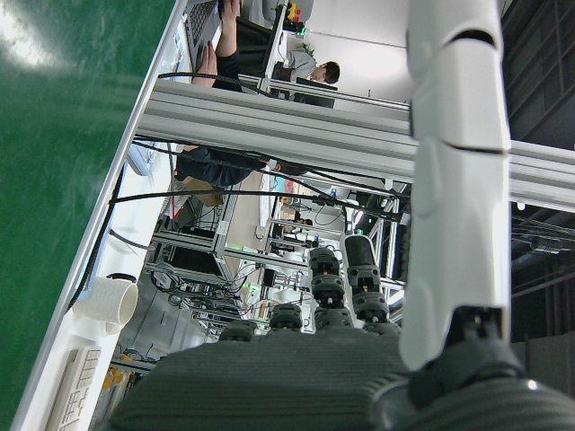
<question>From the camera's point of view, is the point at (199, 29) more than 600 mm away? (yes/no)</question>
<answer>yes</answer>
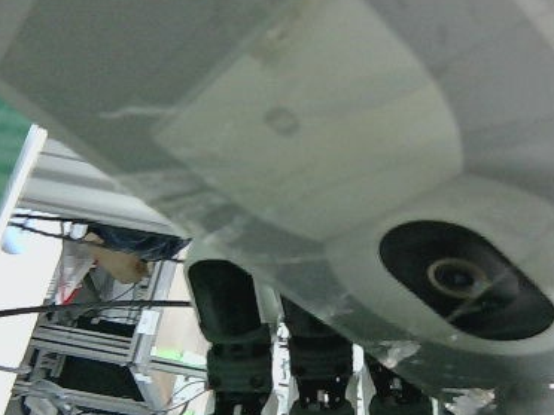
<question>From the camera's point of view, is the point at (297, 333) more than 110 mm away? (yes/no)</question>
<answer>yes</answer>
